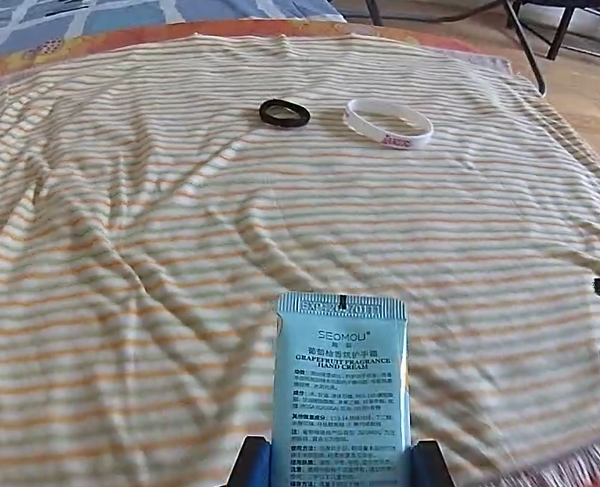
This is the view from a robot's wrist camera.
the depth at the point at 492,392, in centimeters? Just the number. 22.4
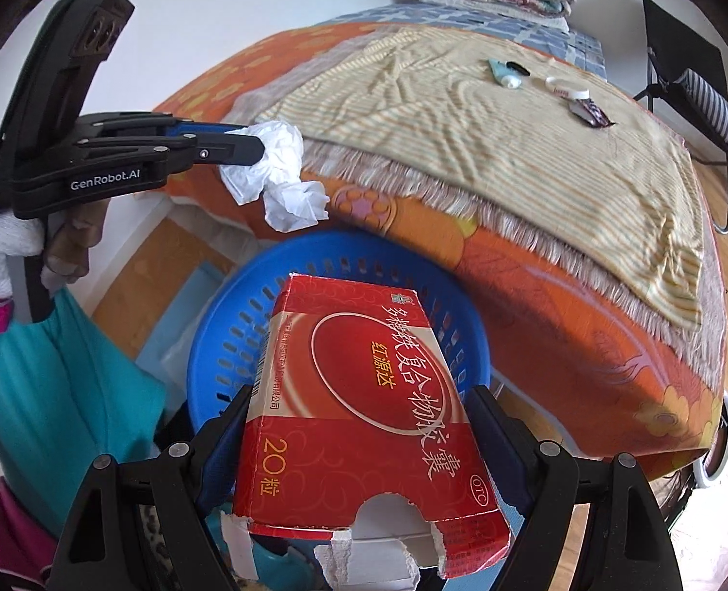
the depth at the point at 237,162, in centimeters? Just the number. 14.7
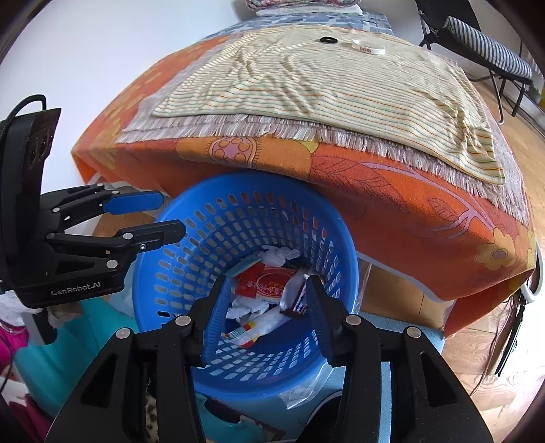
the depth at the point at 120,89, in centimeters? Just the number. 59.1
